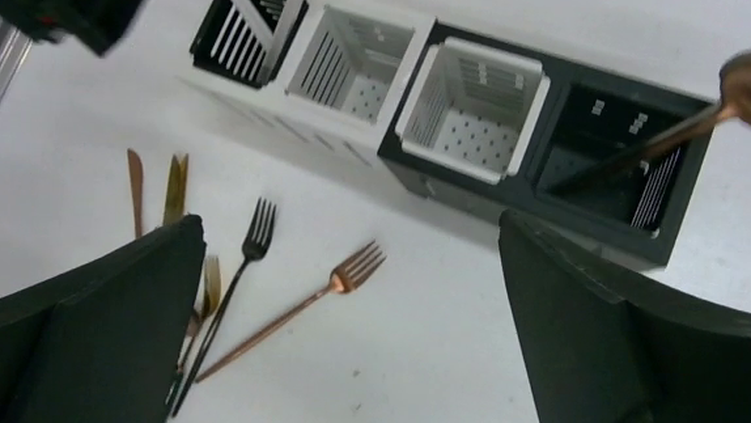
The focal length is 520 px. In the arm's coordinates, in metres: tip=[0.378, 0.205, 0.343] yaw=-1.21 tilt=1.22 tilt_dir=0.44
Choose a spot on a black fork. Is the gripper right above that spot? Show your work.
Black fork: at (229, 286)
Going straight down, the gripper lands at: (452, 299)
Offset right in the picture ≈ -0.207 m
Offset up in the picture ≈ 0.017 m
Picture right, in the arm's axes = (cos(yaw), sin(yaw)) = (cos(-1.21), sin(-1.21)) = (0.353, -0.936)
Picture up, in the arm's axes = (-sin(yaw), cos(yaw)) = (0.936, 0.353)
Move = offset right × picture right + offset up × picture up = -0.207 × (0.353, -0.936) + 0.017 × (0.936, 0.353) = (-0.057, 0.200) m
Target = tip + move = (0.378, 0.205) + (-0.057, 0.200) = (0.321, 0.405) m
Length of the move = √((-0.057)² + 0.200²) = 0.208 m
Lined up (within 0.02 m)? 0.208 ≥ 0.02, so no
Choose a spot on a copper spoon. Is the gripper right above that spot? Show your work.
Copper spoon: at (749, 94)
Going straight down, the gripper lands at: (452, 299)
Offset right in the picture ≈ 0.177 m
Offset up in the picture ≈ 0.086 m
Picture right, in the arm's axes = (cos(yaw), sin(yaw)) = (cos(-1.21), sin(-1.21)) = (0.353, -0.936)
Picture up, in the arm's axes = (-sin(yaw), cos(yaw)) = (0.936, 0.353)
Move = offset right × picture right + offset up × picture up = 0.177 × (0.353, -0.936) + 0.086 × (0.936, 0.353) = (0.143, -0.135) m
Target = tip + move = (0.378, 0.205) + (0.143, -0.135) = (0.521, 0.070) m
Length of the move = √(0.143² + (-0.135)²) = 0.197 m
Lined up (within 0.02 m)? 0.197 ≥ 0.02, so no
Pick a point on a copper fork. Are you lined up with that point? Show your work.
Copper fork: at (291, 314)
Going straight down, the gripper lands at: (452, 299)
Offset right in the picture ≈ -0.146 m
Offset up in the picture ≈ -0.009 m
Picture right, in the arm's axes = (cos(yaw), sin(yaw)) = (cos(-1.21), sin(-1.21)) = (0.353, -0.936)
Picture up, in the arm's axes = (-sin(yaw), cos(yaw)) = (0.936, 0.353)
Move = offset right × picture right + offset up × picture up = -0.146 × (0.353, -0.936) + (-0.009) × (0.936, 0.353) = (-0.060, 0.133) m
Target = tip + move = (0.378, 0.205) + (-0.060, 0.133) = (0.318, 0.338) m
Length of the move = √((-0.060)² + 0.133²) = 0.146 m
Lined up (within 0.02 m)? 0.146 ≥ 0.02, so no
